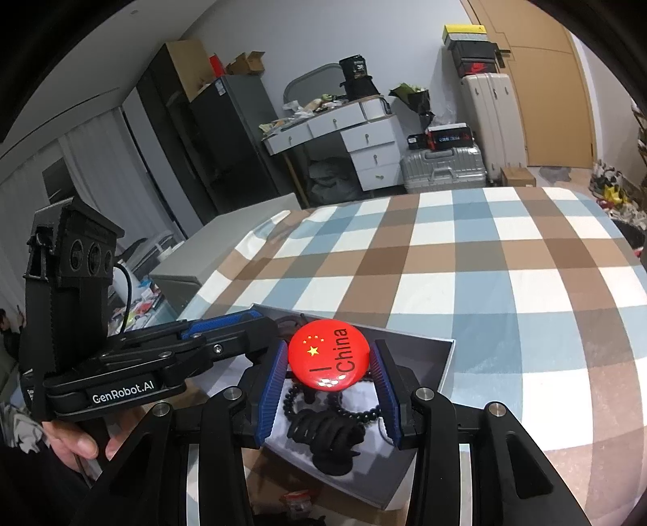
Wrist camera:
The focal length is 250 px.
Q: Which is closer to the camera if you compare point (x=195, y=155) and point (x=253, y=149)? Reply in plain English.
A: That's point (x=253, y=149).
Q: I want the depth gap: how far behind point (x=399, y=297) is point (x=475, y=163)? Reply in plain English.
A: It's 77 centimetres deeper.
Q: How much distance lies between point (x=195, y=155) and point (x=253, y=149), point to point? Reply in plain English.
A: Looks like 86 centimetres.
Q: What's the z-distance of point (x=299, y=70) from the camera? Reply in plain English.
A: Somewhere near 153 centimetres.
Q: Find the real distance, not the image one, between point (x=434, y=291) and point (x=475, y=163). Reply in plain English.
A: Around 119 centimetres, point to point.
